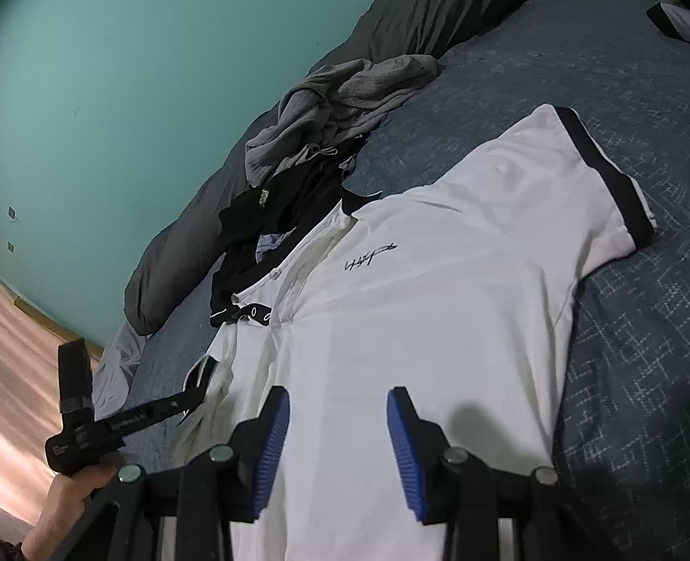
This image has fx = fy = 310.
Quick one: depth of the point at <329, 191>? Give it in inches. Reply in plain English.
Judging by eye, the point at <329, 191> is 19.6 inches from the camera.
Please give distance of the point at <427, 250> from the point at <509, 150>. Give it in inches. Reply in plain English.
The real-world distance between the point at <427, 250> and the point at <509, 150> is approximately 4.2 inches.
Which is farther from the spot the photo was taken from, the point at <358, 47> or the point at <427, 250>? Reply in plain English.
Of the point at <358, 47> and the point at <427, 250>, the more remote from the camera is the point at <358, 47>.
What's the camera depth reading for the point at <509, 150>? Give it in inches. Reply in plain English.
The camera sees the point at <509, 150> at a depth of 8.0 inches.
